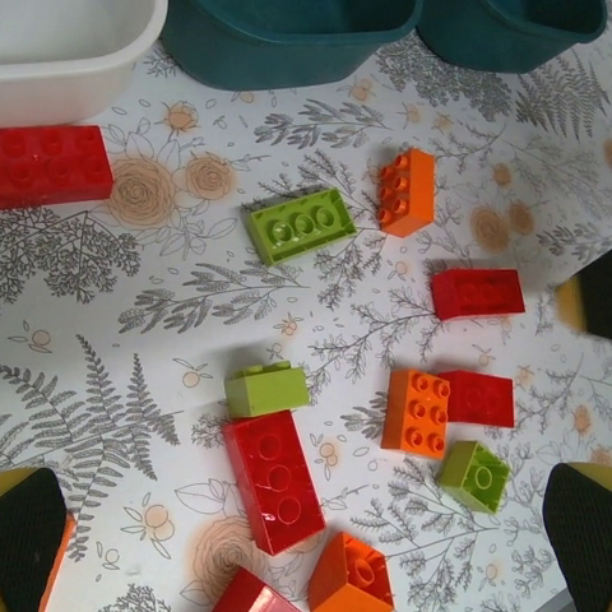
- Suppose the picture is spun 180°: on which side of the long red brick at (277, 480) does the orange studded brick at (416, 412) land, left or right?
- left
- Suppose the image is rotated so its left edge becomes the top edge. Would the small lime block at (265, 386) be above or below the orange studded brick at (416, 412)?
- above
